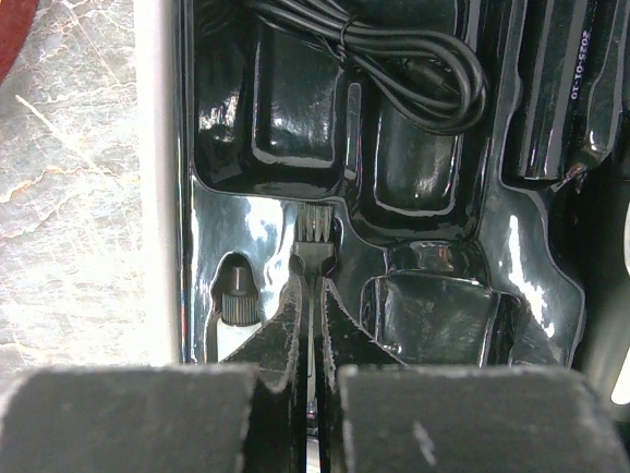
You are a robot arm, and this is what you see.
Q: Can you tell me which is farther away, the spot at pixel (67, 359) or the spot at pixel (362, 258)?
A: When the spot at pixel (67, 359) and the spot at pixel (362, 258) are compared by camera distance, the farther is the spot at pixel (67, 359).
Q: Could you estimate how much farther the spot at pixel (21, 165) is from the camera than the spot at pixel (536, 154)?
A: Measured from the camera, the spot at pixel (21, 165) sits behind the spot at pixel (536, 154) by 10.6 centimetres.
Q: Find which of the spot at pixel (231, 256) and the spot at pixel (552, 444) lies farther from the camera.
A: Of the spot at pixel (231, 256) and the spot at pixel (552, 444), the one with the larger depth is the spot at pixel (231, 256).
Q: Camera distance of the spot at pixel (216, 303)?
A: The distance from the camera to the spot at pixel (216, 303) comes out to 16.5 centimetres.
